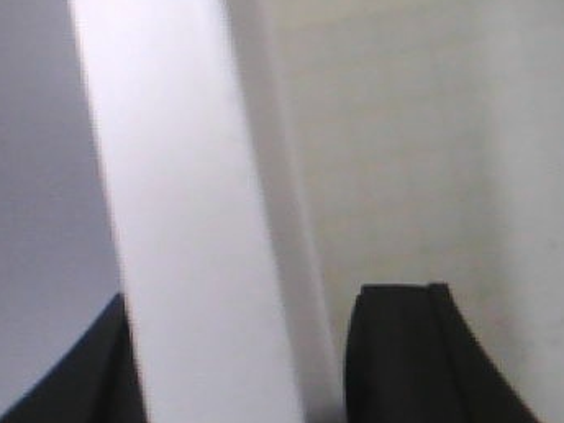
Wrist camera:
camera range to the wall seen at <251, 323> (inches) = 3.3
camera range to the spot at pixel <513, 289> (inches) = 11.8
camera range to the spot at pixel <109, 399> (inches) = 3.5
camera range to the spot at pixel <322, 358> (inches) = 3.4
camera range to the spot at pixel <425, 389> (inches) = 3.5
camera range to the spot at pixel <510, 161> (inches) = 11.8
